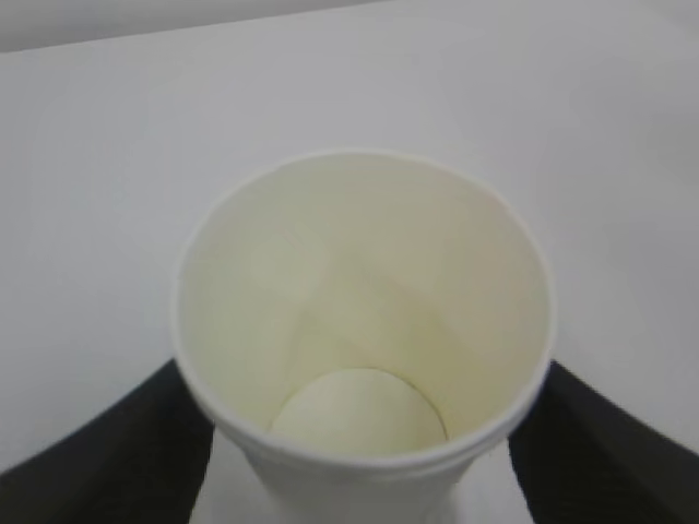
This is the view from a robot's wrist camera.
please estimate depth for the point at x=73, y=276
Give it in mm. Measured from the camera, the point at x=73, y=276 is 207 millimeters away.
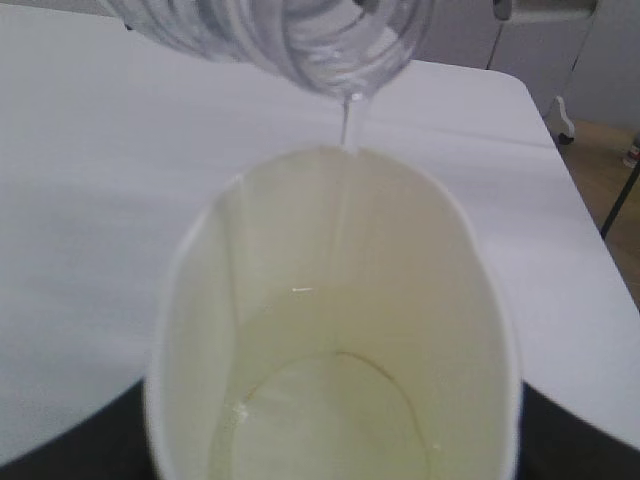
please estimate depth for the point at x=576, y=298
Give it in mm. Measured from the camera, the point at x=576, y=298 is 268 millimeters away.
